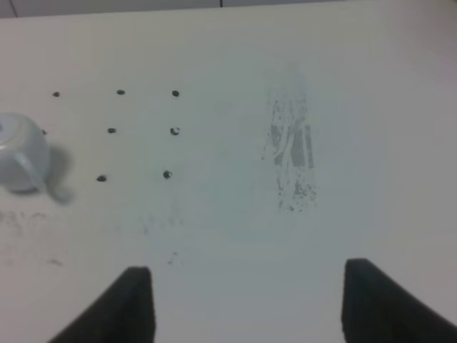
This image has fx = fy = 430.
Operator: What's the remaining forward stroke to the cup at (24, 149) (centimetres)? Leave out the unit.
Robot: 30.6
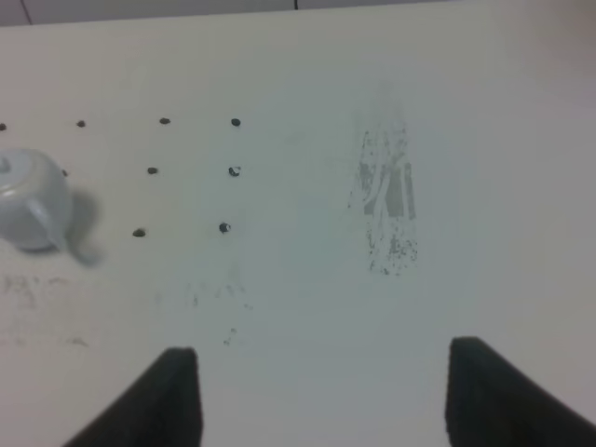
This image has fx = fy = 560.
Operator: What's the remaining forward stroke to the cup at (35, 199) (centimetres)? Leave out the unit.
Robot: 30.4
